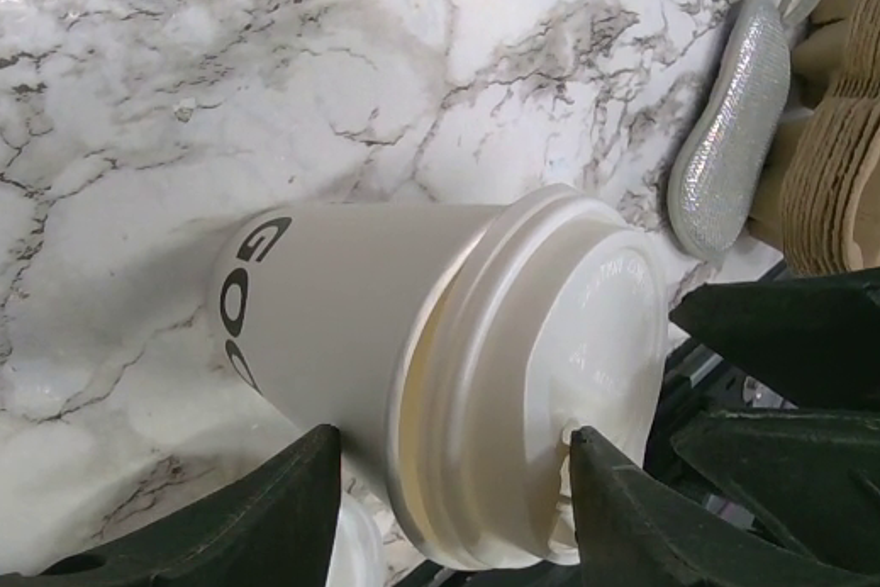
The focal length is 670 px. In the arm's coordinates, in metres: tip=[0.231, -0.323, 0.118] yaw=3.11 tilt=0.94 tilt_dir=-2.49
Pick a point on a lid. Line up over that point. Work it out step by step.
Lid: pixel (548, 345)
Where the gripper would land: (454, 441)
Gap right in the picture ≈ 0.004 m
Gap up in the picture ≈ 0.026 m
Picture right, in the arm's axes = (cos(yaw), sin(yaw)) = (cos(3.11), sin(3.11)) = (-1.000, 0.032)
Picture up, in the arm's axes = (-sin(yaw), cos(yaw)) = (-0.032, -1.000)
Move = gap right · picture right + gap up · picture up = 0.004 · (-1.000, 0.032) + 0.026 · (-0.032, -1.000) = (-0.005, -0.026) m
New position = tip + move = (0.231, -0.323) + (-0.005, -0.026) = (0.226, -0.349) m
Length of the move = √((-0.005)² + (-0.026)²) = 0.026 m
Lined up before the move (within 0.02 m)? 0.026 ≥ 0.02, so no
